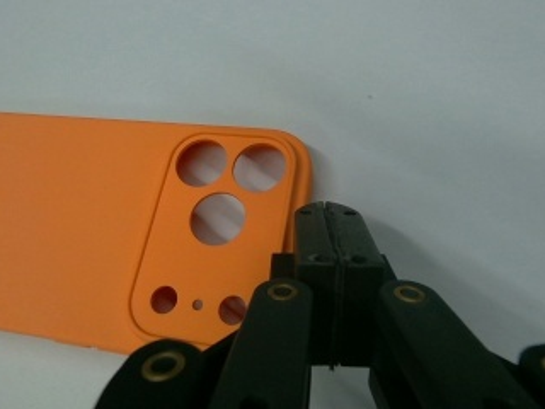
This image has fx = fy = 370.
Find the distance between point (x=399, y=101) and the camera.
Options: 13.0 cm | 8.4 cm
13.0 cm
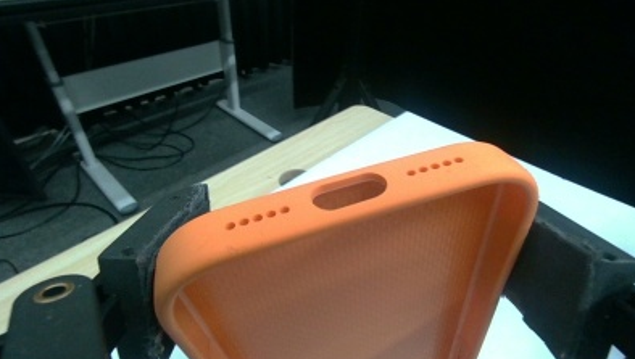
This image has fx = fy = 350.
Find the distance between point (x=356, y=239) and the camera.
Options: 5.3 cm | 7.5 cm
7.5 cm
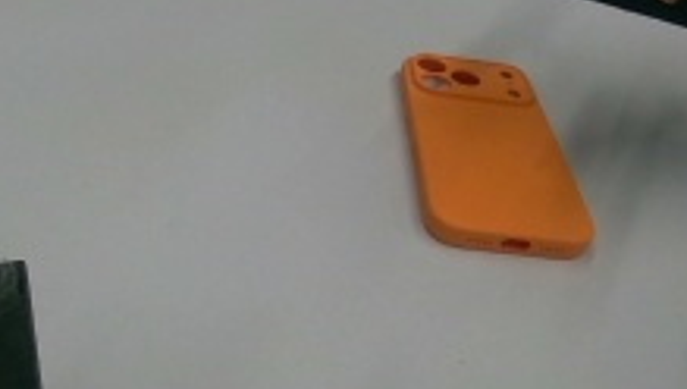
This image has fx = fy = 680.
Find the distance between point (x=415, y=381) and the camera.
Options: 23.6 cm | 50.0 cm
23.6 cm
